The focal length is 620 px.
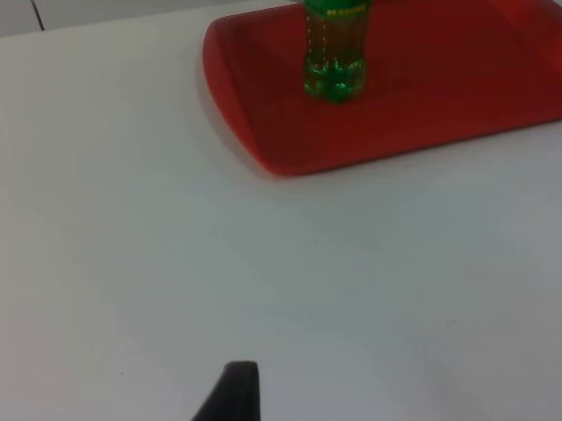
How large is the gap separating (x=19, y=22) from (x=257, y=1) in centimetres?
27.1

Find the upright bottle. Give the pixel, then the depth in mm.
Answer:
(334,40), 571 mm

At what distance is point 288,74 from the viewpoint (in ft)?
2.140

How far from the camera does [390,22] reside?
0.717 m

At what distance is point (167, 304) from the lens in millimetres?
467

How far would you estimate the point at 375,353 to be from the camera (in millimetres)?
438

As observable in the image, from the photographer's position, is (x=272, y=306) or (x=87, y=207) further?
(x=87, y=207)

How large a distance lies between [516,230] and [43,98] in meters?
0.469

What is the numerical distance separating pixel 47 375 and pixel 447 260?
1.019ft

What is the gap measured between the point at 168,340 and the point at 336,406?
12.9cm

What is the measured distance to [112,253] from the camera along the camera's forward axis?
50.1 cm

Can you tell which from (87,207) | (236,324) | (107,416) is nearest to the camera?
(107,416)

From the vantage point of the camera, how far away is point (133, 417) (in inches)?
16.06

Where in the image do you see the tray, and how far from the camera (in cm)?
(433, 112), 60.9 cm

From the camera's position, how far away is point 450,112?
1.998 ft

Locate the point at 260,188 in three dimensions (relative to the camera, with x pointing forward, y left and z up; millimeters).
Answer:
(549, 18, 20)

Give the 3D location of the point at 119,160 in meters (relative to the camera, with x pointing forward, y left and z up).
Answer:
(0.575, 0.149, 0.047)

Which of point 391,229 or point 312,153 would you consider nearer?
point 391,229

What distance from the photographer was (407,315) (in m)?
0.459
